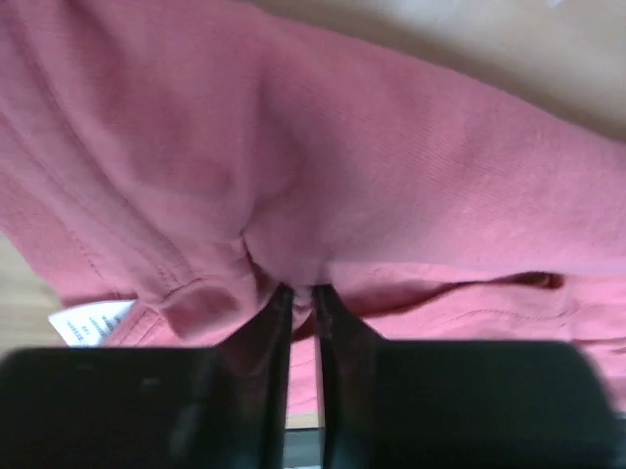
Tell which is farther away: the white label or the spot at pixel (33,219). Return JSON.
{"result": "white label"}

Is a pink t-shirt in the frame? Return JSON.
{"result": true}

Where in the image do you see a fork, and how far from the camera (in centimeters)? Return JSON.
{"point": null, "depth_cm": null}

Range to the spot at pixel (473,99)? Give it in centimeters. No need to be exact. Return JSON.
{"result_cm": 9}

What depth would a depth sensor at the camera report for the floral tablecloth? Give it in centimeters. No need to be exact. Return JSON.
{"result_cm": null}

